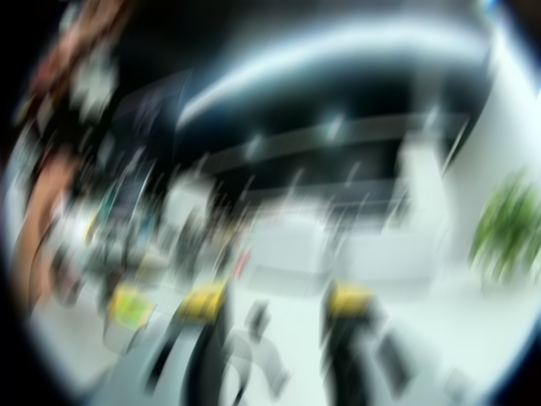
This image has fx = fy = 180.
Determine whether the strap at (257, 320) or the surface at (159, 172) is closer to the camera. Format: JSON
{"estimate": "strap at (257, 320)"}
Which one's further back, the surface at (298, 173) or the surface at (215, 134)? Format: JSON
{"estimate": "surface at (298, 173)"}
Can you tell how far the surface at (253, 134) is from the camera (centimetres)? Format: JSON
{"estimate_cm": 310}
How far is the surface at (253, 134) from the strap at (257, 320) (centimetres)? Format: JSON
{"estimate_cm": 321}
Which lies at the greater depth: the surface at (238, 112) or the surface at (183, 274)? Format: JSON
{"estimate": "surface at (238, 112)"}
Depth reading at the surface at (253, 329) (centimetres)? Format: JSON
{"estimate_cm": 26}
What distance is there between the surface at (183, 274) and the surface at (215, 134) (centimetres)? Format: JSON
{"estimate_cm": 320}
